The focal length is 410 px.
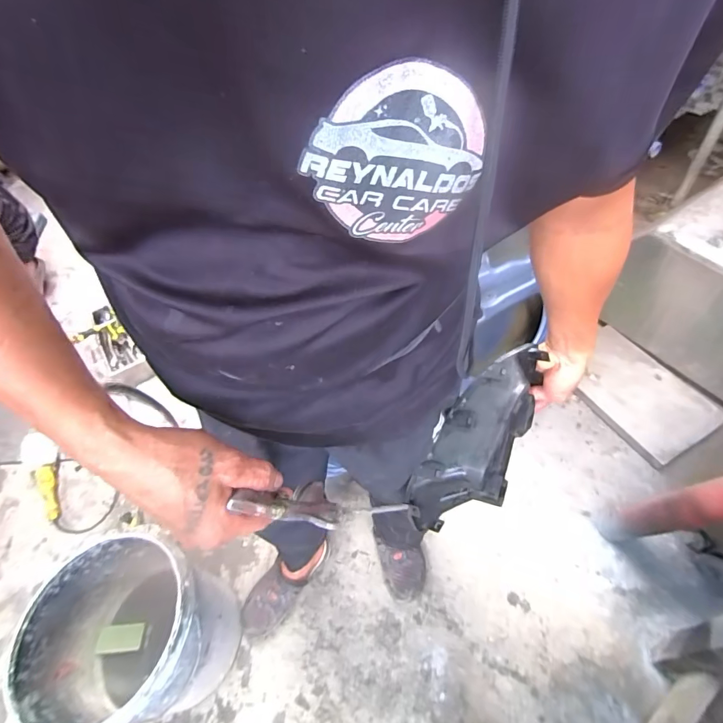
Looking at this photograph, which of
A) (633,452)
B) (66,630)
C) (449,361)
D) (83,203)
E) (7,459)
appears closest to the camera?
(83,203)

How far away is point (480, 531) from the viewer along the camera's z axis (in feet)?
3.655

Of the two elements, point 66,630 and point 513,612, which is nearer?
point 66,630

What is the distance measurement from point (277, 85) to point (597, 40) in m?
0.125

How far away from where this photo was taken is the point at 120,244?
222mm

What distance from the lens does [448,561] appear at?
1084 mm

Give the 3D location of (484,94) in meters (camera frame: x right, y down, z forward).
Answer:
(0.051, -0.111, 0.159)

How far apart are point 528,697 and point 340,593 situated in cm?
45.8

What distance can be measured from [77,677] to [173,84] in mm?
1120

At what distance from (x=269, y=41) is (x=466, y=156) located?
0.299ft

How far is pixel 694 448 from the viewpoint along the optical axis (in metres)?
1.107

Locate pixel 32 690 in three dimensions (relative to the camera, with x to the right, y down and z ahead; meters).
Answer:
(-0.551, 0.550, 0.774)

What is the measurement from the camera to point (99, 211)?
0.203 m

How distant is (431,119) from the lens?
0.162 meters

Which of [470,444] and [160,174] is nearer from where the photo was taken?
[160,174]

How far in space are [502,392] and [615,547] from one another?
78.9 cm

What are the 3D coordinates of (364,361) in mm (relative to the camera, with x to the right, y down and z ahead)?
(3, -1, 297)

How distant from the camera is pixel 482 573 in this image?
1062 millimetres

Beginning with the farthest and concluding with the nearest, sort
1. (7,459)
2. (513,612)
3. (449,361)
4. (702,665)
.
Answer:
1. (7,459)
2. (513,612)
3. (702,665)
4. (449,361)

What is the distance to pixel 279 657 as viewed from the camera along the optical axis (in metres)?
1.016

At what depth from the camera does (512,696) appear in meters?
0.920

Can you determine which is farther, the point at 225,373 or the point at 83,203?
the point at 225,373

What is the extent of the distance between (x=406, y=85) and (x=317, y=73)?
35 millimetres
